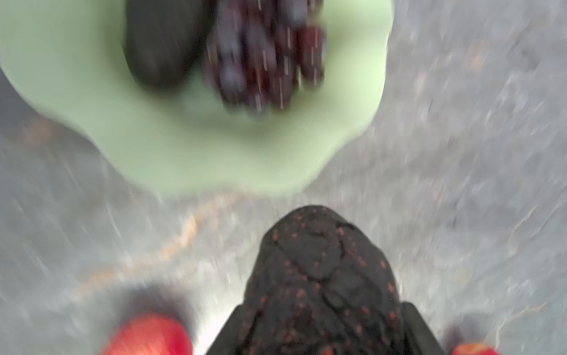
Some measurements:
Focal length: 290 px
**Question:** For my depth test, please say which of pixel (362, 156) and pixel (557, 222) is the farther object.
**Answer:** pixel (557, 222)

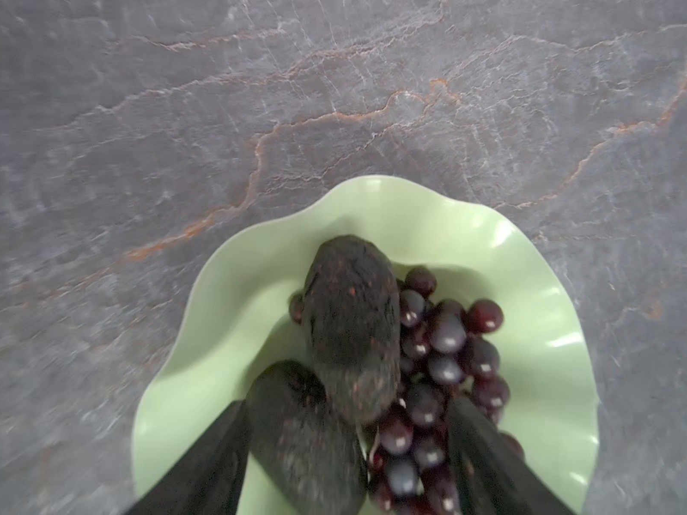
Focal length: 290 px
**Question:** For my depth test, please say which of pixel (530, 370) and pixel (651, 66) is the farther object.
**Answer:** pixel (651, 66)

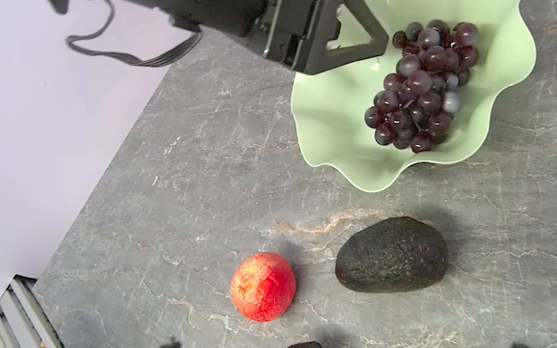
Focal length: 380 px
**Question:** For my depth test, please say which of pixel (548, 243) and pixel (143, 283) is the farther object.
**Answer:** pixel (143, 283)

